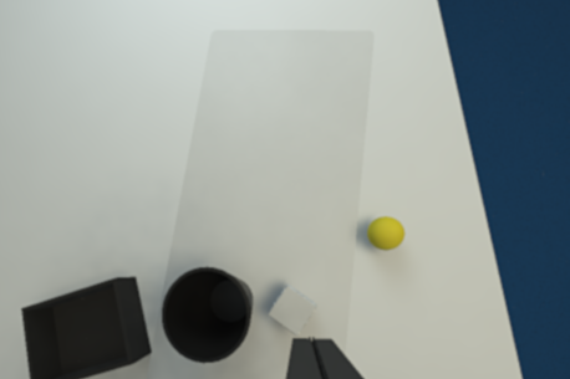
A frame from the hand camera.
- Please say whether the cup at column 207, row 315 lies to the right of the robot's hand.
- No
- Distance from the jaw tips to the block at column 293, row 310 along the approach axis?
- 5.6 inches
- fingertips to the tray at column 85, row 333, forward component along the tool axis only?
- 7.1 inches
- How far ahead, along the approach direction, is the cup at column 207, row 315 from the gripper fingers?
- 6.3 inches
